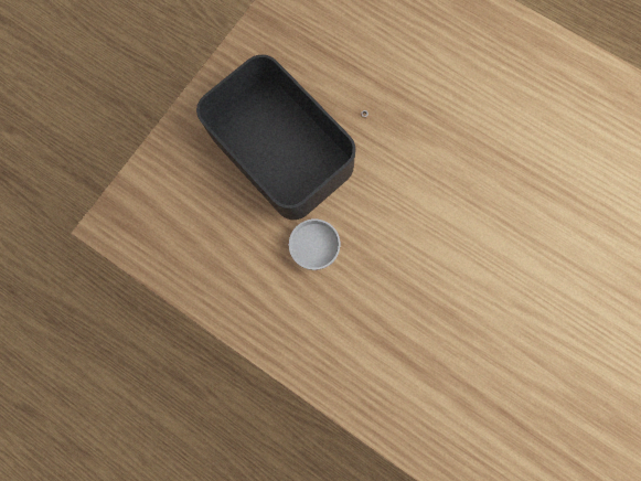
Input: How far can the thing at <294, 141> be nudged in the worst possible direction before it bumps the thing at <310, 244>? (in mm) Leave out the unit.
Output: 10
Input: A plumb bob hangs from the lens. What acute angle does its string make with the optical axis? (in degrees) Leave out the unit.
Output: 13
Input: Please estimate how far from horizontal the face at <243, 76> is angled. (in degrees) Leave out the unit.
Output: 90
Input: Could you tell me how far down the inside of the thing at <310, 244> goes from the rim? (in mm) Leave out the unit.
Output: 14
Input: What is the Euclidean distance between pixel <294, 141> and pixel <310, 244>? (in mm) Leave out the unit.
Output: 155
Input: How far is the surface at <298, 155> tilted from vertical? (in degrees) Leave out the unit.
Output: 90
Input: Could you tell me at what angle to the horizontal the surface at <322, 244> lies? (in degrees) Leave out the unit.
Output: 0
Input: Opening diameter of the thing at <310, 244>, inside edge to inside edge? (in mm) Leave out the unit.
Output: 65
